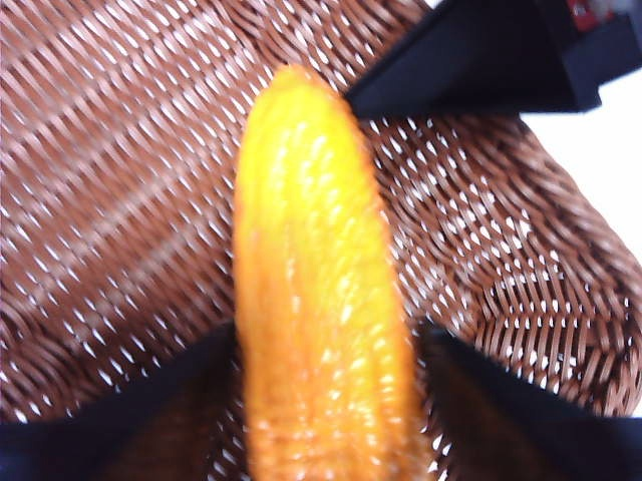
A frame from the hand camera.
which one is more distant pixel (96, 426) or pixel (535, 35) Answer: pixel (535, 35)
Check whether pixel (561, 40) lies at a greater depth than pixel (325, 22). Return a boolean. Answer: false
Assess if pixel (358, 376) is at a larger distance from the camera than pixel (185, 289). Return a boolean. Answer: false
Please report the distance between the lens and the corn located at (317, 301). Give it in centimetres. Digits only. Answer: 11.0
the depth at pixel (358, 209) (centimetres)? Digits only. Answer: 11.7
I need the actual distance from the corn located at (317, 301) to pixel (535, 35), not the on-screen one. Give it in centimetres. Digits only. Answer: 9.3
